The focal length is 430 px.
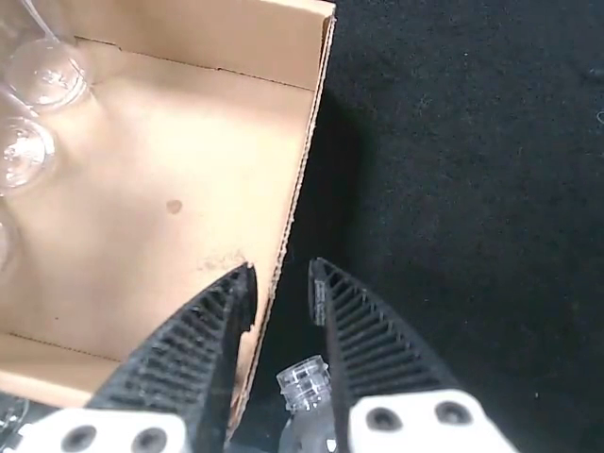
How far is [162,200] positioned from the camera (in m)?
0.18

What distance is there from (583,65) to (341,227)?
0.462 ft

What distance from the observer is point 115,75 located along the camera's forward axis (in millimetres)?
198

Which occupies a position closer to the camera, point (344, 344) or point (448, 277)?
point (344, 344)

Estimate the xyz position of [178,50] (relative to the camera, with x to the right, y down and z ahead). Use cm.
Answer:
(-5.3, -7.7, 19.4)

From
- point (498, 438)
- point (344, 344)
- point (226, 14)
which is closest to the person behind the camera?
point (498, 438)

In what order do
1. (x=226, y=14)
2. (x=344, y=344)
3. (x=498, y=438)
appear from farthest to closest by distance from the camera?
(x=226, y=14) → (x=344, y=344) → (x=498, y=438)

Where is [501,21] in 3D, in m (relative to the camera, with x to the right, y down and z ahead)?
(0.099, -0.097, 0.208)

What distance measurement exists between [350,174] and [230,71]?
7.3cm

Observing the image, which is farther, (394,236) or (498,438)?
(394,236)

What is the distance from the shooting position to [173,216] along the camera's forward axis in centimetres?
18.2

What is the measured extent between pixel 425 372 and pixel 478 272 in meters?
0.10

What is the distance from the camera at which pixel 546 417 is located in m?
0.17

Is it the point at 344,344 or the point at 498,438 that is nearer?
the point at 498,438

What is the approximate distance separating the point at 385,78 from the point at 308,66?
4.2cm

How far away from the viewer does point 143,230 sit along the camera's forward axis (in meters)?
0.18

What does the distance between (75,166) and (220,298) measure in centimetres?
11.4

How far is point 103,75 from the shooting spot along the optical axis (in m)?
0.20

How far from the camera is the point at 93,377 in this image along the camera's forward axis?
0.14m

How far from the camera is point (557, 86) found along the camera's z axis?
0.20 meters

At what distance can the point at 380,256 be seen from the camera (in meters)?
0.18

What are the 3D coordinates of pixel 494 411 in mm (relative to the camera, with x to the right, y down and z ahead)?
(78, 76, 170)

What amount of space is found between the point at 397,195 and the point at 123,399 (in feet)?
0.45
